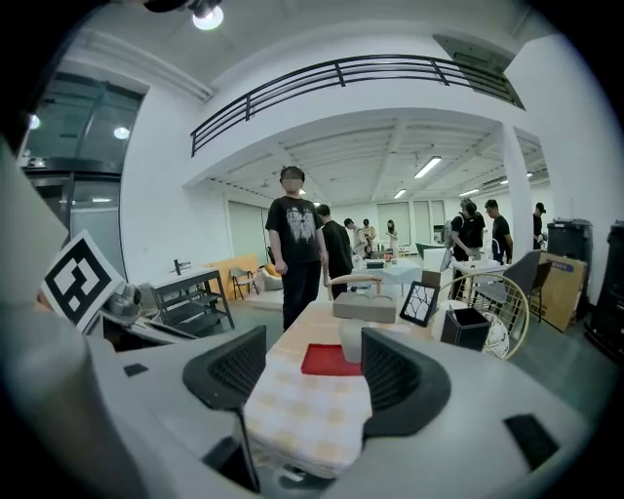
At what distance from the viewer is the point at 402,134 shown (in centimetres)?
167.2

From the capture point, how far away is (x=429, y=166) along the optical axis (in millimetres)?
2286

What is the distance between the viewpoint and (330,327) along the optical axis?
1.647 ft

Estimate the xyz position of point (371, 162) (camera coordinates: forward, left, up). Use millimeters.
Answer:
(2850, -1325, 2063)

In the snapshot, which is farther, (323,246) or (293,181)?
(323,246)

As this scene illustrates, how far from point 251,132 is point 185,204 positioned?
6.091 ft

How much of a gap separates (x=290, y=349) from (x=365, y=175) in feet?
13.979

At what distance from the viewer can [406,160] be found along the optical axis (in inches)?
106.08

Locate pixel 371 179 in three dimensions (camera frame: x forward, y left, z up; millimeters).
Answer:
(3852, -1725, 2176)

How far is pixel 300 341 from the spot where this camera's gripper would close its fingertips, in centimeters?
40.4

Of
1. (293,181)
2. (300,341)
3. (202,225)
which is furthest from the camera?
(202,225)

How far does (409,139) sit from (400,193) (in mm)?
2815

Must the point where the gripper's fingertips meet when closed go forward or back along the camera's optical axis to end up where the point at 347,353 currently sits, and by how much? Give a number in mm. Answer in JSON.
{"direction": "forward", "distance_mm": 217}

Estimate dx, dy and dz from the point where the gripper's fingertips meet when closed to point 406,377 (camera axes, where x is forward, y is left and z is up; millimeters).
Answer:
(-59, -49, -2)

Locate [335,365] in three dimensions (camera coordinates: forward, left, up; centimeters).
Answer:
(31.9, -5.9, -28.1)

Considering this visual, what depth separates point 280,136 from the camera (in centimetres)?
157.3

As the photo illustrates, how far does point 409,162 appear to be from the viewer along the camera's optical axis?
9.080ft

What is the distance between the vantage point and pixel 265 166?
2642 millimetres

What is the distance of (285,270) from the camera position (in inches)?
44.00

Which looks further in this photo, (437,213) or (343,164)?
(437,213)

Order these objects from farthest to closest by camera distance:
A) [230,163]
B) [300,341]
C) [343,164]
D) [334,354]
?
1. [343,164]
2. [230,163]
3. [300,341]
4. [334,354]

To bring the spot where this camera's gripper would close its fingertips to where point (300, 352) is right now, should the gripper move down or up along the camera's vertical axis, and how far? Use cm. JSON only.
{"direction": "down", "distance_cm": 23.4}

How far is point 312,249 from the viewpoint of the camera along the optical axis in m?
1.237

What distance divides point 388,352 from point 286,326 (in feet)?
4.365

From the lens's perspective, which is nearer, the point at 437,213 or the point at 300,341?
the point at 300,341

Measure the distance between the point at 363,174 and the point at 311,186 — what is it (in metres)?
1.459

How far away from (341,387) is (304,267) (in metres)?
0.974
